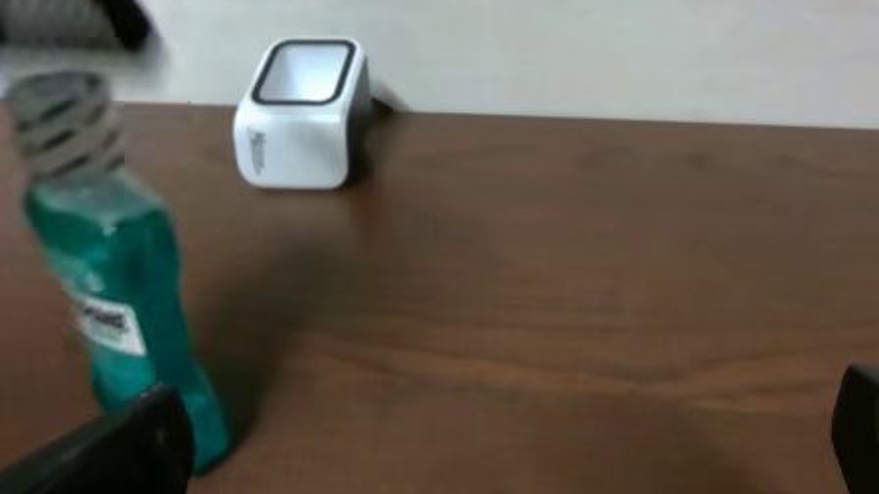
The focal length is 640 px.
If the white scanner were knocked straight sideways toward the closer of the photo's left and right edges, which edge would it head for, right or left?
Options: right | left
left
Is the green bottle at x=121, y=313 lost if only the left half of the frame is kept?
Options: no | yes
no
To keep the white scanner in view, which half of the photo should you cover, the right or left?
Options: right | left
right
